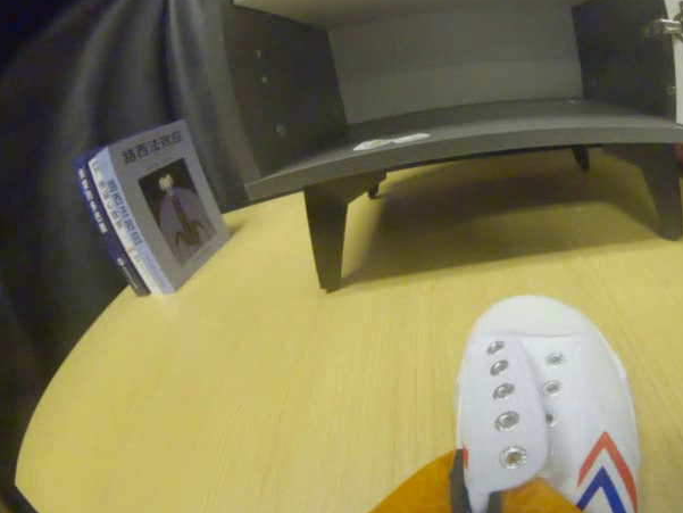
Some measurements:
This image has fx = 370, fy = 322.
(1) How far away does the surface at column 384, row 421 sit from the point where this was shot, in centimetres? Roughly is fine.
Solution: 18 cm
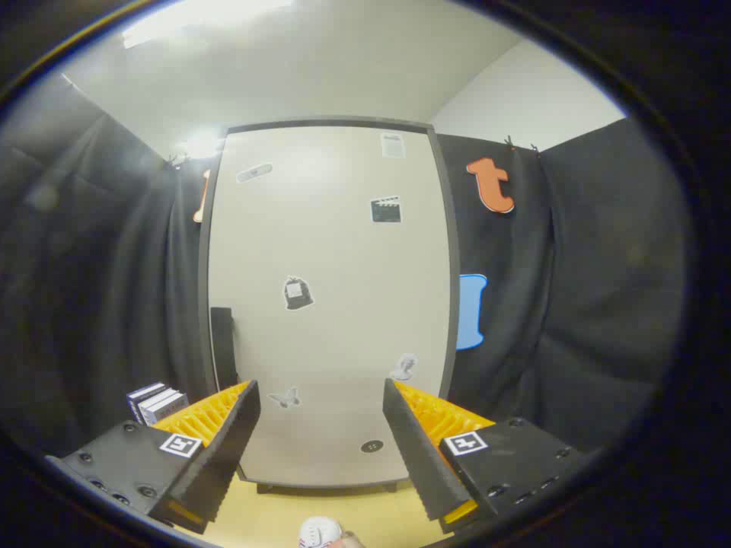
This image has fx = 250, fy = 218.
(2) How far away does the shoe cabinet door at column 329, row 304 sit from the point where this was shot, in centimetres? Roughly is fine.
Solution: 32 cm
